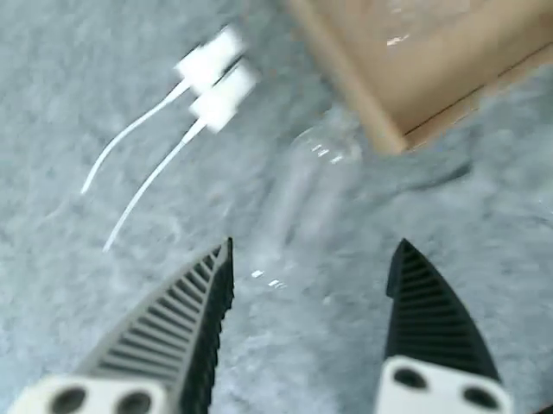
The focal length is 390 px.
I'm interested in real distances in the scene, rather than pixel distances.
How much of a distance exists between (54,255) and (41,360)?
0.08 meters

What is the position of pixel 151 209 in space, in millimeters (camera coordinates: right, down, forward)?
(-82, -1, 259)

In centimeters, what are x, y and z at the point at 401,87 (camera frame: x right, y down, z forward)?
(7.4, -7.2, 23.0)

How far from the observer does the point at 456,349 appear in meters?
0.08

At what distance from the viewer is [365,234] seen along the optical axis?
24.5 centimetres

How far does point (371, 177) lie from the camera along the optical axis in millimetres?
239

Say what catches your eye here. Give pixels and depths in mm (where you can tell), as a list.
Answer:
- clear capless bottle (302, 185)
- cardboard box (346, 85): 221 mm

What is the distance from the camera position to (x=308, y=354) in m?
0.26

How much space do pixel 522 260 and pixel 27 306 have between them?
13.11 inches

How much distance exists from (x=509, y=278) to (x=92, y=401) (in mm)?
245

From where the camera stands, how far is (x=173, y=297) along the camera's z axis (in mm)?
103

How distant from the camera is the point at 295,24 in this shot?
9.16 inches

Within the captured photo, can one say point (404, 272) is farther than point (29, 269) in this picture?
No

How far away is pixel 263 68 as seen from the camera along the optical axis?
0.781ft

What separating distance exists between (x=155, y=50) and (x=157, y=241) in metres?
0.12

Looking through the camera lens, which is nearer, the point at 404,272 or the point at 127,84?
the point at 404,272

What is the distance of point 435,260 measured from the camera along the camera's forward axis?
243mm
